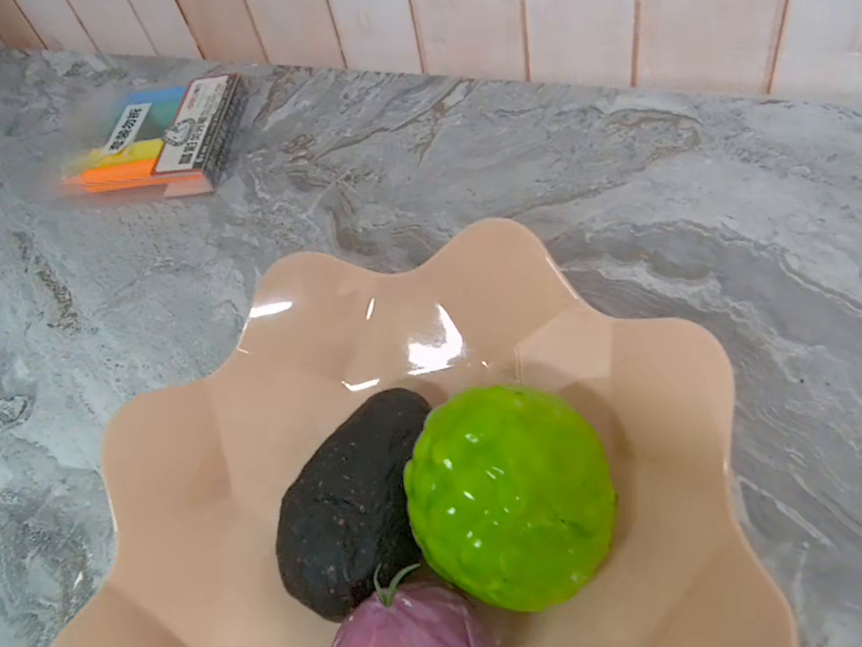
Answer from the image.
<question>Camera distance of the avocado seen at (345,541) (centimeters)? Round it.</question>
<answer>25 cm, roughly.</answer>
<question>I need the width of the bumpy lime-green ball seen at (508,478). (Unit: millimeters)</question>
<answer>Around 70 mm across.</answer>
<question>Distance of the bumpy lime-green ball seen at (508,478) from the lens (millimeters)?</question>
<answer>About 219 mm.</answer>
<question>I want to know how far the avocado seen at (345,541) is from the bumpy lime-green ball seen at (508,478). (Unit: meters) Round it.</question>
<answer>I get 0.07 m.</answer>
